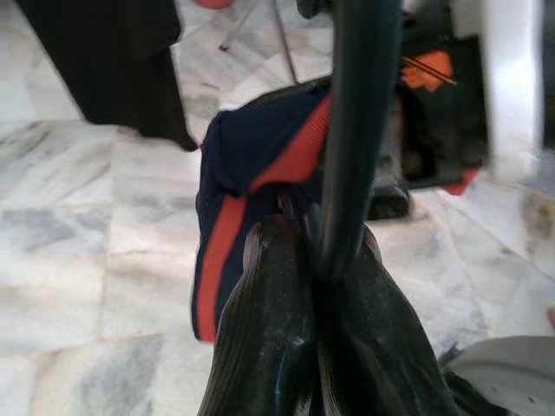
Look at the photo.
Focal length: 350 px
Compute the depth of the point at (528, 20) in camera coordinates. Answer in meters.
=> Looks like 0.080 metres.
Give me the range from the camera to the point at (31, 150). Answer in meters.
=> Looks like 0.939 metres.
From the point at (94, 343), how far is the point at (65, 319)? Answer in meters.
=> About 0.088 metres, straight-line.
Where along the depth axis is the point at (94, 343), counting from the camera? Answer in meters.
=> The depth is 0.725 metres.
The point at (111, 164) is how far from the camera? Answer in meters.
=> Roughly 0.944 metres.
